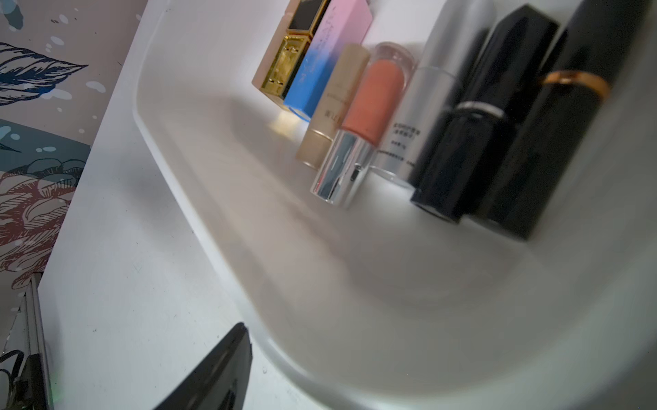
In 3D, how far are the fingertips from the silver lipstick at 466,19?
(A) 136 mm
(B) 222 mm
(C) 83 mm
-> A
